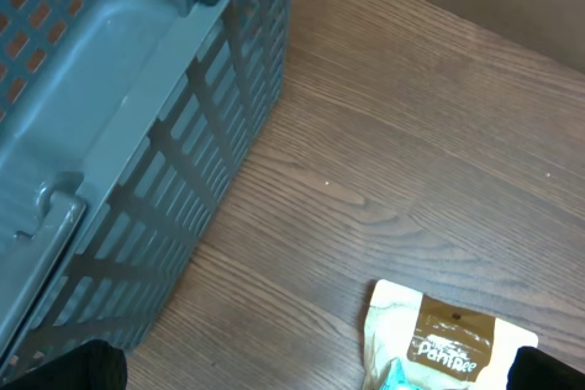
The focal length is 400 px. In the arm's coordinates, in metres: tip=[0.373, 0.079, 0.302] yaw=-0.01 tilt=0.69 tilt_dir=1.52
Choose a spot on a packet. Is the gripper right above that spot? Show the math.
Packet: pixel (441, 347)
Spot straight below the gripper: (300, 328)
Gap right in the image ≈ 0.123 m
Gap up in the image ≈ -0.014 m
Image right, in the arm's axes = (cos(yaw), sin(yaw)) = (cos(-0.01), sin(-0.01)) = (1.000, -0.010)
Image up, in the arm's axes = (-sin(yaw), cos(yaw)) = (0.010, 1.000)
Move = gap right * image right + gap up * image up = 0.123 * (1.000, -0.010) + (-0.014) * (0.010, 1.000) = (0.123, -0.015) m
New position = tip + move = (0.373, 0.079) + (0.123, -0.015) = (0.496, 0.064) m
Length of the move = sqrt(0.123^2 + (-0.015)^2) = 0.124 m
Lined up (within 0.02 m)? 0.124 >= 0.02, so no
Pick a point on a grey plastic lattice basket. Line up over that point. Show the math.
Grey plastic lattice basket: pixel (95, 103)
Spot straight below the gripper: (300, 328)
Gap right in the image ≈ -0.220 m
Gap up in the image ≈ 0.228 m
Image right, in the arm's axes = (cos(yaw), sin(yaw)) = (cos(-0.01), sin(-0.01)) = (1.000, -0.010)
Image up, in the arm's axes = (-sin(yaw), cos(yaw)) = (0.010, 1.000)
Move = gap right * image right + gap up * image up = -0.220 * (1.000, -0.010) + 0.228 * (0.010, 1.000) = (-0.218, 0.230) m
New position = tip + move = (0.373, 0.079) + (-0.218, 0.230) = (0.155, 0.309) m
Length of the move = sqrt((-0.218)^2 + 0.230^2) = 0.317 m
Lined up before the move (within 0.02 m)? 0.317 >= 0.02, so no
